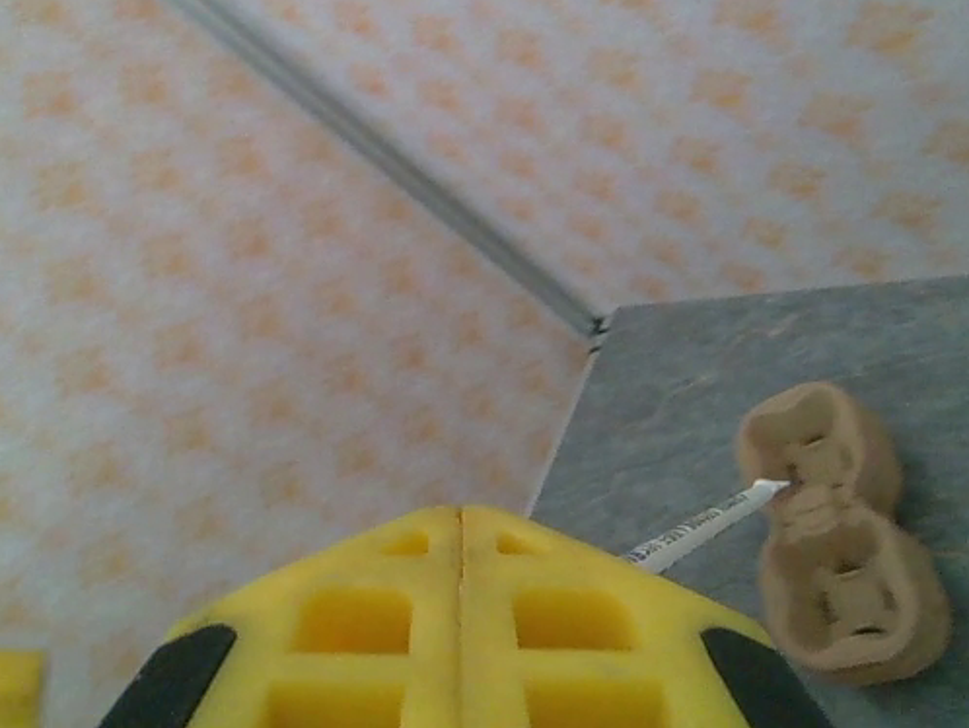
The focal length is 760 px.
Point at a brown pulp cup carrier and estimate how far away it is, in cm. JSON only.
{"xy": [839, 536], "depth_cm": 55.7}
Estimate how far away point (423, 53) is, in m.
0.787
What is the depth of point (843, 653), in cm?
50.2
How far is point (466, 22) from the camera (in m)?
0.718
